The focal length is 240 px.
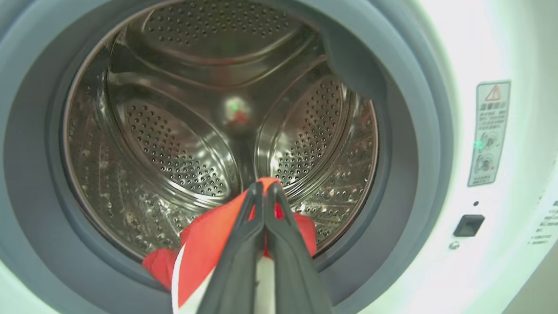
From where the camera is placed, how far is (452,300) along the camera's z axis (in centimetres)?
23.5

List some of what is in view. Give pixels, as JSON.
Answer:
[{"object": "red cloth", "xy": [209, 235]}, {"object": "steel drum", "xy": [180, 122]}]

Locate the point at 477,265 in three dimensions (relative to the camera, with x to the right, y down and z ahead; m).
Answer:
(0.187, 0.102, 0.216)

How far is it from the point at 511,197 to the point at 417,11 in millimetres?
167

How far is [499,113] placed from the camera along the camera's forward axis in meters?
0.15

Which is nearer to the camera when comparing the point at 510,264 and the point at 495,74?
the point at 495,74

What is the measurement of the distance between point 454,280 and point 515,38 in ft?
0.70

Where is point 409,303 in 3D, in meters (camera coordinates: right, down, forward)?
(0.137, 0.155, 0.242)

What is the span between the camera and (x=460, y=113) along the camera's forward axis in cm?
15.5

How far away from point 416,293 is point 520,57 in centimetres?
22.2

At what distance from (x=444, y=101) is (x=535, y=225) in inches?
6.06

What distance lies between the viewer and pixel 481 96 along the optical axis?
15.0 centimetres

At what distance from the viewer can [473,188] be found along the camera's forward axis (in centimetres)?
18.2

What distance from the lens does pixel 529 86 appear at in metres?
0.15

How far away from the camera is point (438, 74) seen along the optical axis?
0.14 metres

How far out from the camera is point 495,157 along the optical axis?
168mm

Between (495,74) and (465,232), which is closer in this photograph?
(495,74)
